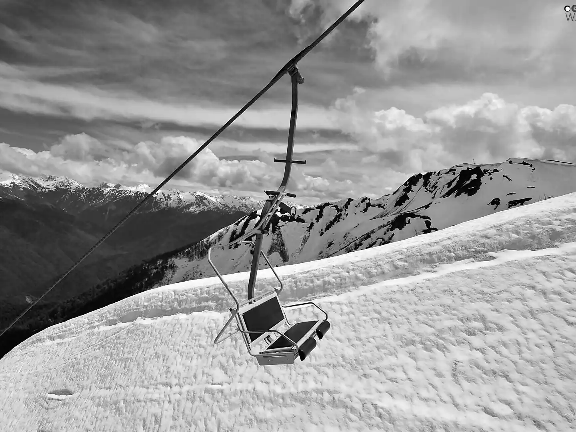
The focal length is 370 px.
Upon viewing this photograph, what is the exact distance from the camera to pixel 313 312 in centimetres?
1070

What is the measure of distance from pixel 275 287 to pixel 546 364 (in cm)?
699

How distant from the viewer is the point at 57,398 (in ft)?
37.2

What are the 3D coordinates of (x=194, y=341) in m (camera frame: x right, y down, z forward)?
(-2.84, 3.81, 11.07)

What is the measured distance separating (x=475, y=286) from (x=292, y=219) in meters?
6.04

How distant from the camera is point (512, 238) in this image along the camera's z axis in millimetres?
9901

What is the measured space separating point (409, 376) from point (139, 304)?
9623 millimetres

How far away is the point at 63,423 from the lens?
10.4m

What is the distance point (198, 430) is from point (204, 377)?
4.50ft

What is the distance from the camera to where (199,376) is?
1004cm

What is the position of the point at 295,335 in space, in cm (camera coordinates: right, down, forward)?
(12, 221, 694)

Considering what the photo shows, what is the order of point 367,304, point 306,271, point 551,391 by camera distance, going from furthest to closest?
point 306,271, point 367,304, point 551,391

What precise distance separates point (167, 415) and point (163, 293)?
4804 millimetres

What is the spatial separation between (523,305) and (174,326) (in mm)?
9472

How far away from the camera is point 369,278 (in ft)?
35.4

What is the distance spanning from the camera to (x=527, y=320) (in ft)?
26.9

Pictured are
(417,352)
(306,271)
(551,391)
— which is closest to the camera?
(551,391)

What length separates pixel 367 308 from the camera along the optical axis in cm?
1001

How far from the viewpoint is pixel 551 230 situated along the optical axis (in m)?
9.62

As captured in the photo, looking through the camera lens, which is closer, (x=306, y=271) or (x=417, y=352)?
(x=417, y=352)

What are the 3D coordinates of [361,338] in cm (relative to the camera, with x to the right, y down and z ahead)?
(177, 300, 936)

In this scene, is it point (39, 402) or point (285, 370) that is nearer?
point (285, 370)

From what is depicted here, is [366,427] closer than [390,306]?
Yes
